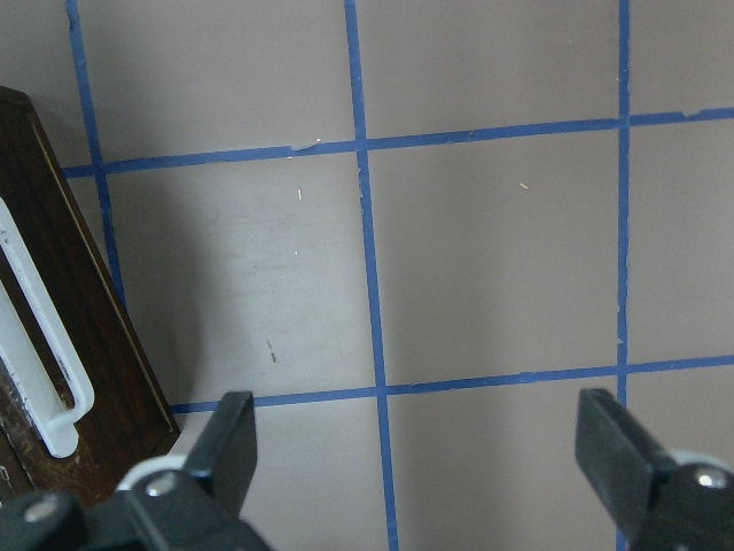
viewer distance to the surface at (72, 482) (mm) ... 356
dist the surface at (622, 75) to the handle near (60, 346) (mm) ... 489
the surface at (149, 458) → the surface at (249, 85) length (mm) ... 330
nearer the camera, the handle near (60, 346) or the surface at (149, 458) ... handle near (60, 346)
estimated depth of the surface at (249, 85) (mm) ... 465
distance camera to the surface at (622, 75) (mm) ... 471
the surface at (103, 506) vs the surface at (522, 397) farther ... surface at (522, 397)
